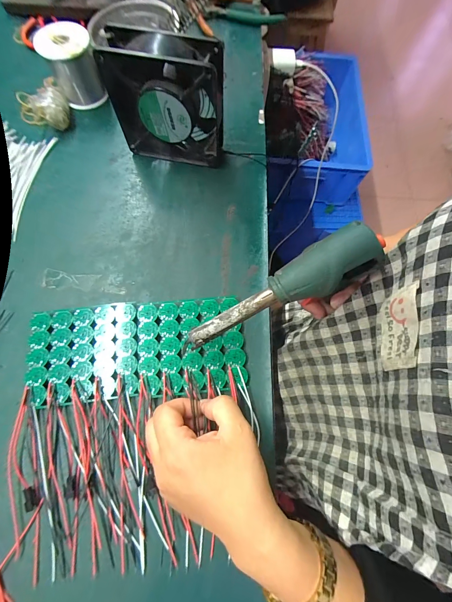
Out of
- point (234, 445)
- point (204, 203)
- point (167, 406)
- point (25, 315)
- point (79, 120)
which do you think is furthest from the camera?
point (79, 120)

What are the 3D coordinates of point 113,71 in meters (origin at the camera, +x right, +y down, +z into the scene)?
(-0.112, -0.230, 0.270)

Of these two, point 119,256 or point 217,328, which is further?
point 119,256

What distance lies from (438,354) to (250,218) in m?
0.24

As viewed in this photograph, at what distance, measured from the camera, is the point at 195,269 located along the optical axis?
0.31 metres

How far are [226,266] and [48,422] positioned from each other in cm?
23.5

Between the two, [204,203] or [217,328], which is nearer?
[217,328]

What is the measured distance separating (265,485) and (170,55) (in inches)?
14.88

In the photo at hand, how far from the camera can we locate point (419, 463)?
0.481ft

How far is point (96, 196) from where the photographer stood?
33.9cm

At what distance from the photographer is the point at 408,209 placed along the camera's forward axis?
143.5 centimetres

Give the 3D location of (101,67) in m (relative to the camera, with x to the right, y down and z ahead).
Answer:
(-0.124, -0.231, 0.267)

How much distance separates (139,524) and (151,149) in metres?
0.41

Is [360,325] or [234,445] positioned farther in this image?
[360,325]

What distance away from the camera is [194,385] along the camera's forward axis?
0.874ft

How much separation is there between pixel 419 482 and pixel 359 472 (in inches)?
3.27

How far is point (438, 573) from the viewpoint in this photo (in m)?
0.13

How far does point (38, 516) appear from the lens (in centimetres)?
23.2

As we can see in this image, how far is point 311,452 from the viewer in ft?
0.88

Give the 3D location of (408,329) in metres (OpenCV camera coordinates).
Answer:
(0.122, 0.019, 0.181)

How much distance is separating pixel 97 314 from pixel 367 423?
0.898 ft

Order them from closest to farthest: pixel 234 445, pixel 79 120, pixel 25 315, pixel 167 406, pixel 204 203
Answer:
pixel 234 445, pixel 167 406, pixel 25 315, pixel 204 203, pixel 79 120

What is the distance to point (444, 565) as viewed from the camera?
131 millimetres
